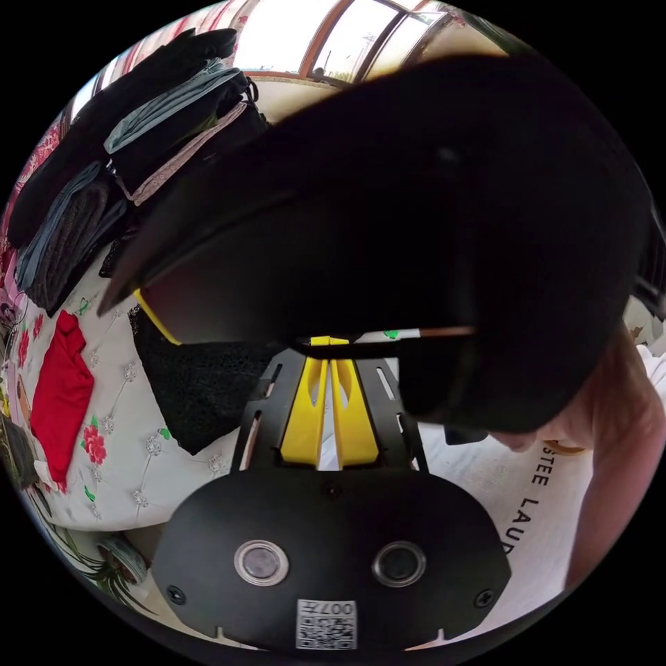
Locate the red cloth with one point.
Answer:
(59, 395)

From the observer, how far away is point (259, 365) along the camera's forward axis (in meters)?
0.314

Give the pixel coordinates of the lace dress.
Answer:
[201, 388]
